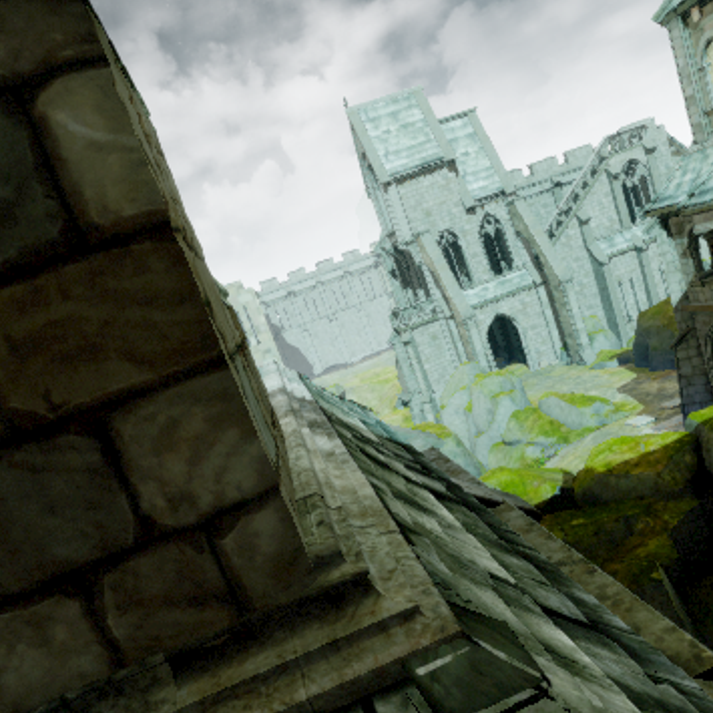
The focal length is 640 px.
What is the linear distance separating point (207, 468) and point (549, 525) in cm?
1199

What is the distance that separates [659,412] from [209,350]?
2949 centimetres

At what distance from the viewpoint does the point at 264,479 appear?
1.88 m

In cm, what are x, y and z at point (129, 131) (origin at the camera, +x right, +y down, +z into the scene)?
(-59, -58, 179)

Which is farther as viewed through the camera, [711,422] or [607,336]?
[607,336]

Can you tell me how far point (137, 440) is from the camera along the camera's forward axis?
180cm

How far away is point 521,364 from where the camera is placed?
4945cm

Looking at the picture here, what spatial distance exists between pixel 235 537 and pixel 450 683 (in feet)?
2.40

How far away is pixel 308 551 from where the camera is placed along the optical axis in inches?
77.0

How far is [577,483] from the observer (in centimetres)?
1402

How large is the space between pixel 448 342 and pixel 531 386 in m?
6.90

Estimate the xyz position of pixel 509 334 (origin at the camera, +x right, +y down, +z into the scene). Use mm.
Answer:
(12663, -1589, 52426)

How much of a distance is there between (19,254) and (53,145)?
29cm

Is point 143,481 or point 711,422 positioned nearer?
point 143,481

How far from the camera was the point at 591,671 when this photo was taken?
2330 millimetres

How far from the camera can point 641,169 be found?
47.4m

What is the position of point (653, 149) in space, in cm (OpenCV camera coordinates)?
(2161, -1471, 4676)

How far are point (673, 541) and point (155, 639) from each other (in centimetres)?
1202

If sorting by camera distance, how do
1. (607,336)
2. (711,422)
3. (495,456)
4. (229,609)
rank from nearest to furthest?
(229,609)
(711,422)
(495,456)
(607,336)

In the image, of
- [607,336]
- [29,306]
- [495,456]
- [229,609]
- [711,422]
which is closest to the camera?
[29,306]

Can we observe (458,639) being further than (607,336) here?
No

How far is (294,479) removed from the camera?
2857mm

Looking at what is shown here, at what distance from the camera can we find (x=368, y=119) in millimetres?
45223
